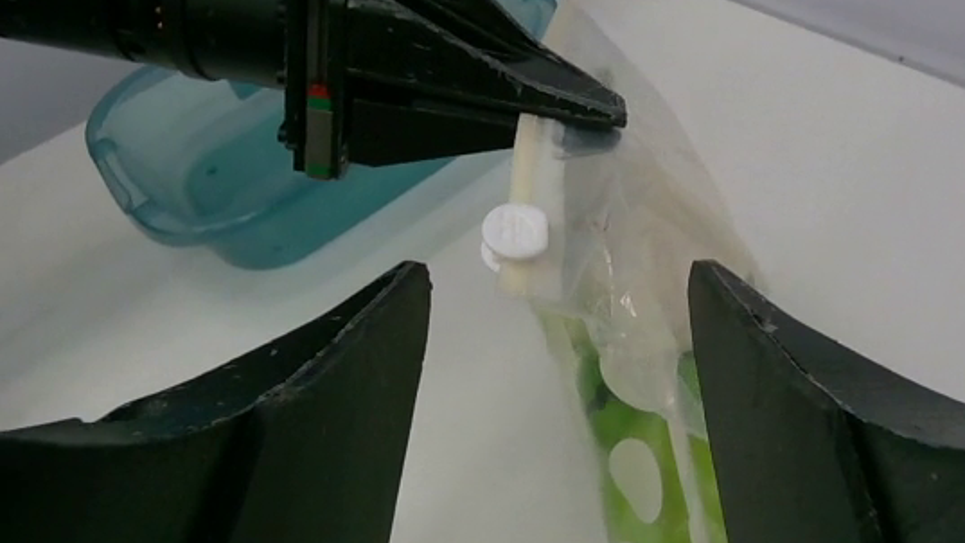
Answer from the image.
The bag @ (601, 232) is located 0.031 meters from the end effector's fingertips.
